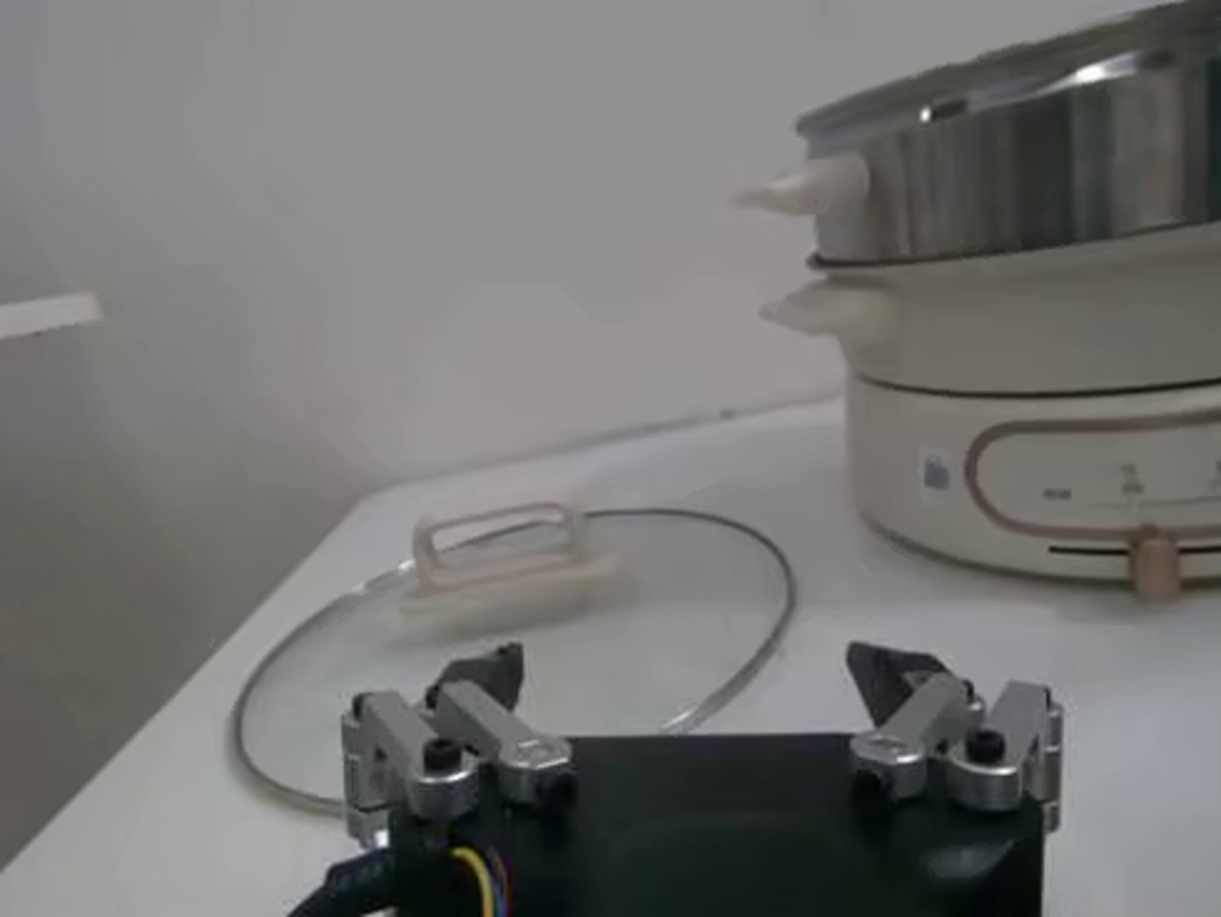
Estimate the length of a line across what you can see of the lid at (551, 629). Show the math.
Actual span ~ 29.2 cm
Edge pixels: (237, 702), (791, 575)
Span in pixels = sqrt((791 - 237)**2 + (702 - 575)**2) = 568 px
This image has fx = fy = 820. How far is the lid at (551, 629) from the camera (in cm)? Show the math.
Distance from the camera = focal length * actual span / span in pixels = 820 * 29.2 / 568 = 42.2 cm
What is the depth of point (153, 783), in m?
0.359
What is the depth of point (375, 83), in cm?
68.5
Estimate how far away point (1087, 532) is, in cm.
33.7
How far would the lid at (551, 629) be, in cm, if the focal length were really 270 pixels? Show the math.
Distance from the camera = focal length * actual span / span in pixels = 270 * 29.2 / 568 = 13.9 cm
